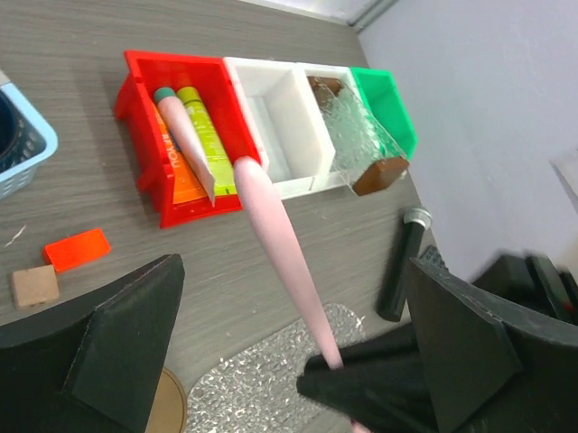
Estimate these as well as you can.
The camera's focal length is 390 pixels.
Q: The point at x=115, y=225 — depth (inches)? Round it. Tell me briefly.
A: The point at x=115, y=225 appears at a camera distance of 16 in.
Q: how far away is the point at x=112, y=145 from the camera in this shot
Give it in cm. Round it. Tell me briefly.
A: The point at x=112, y=145 sits 44 cm from the camera.
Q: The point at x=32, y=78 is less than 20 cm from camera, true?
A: No
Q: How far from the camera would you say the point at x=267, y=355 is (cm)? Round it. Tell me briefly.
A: In this image, the depth of the point at x=267, y=355 is roughly 48 cm.
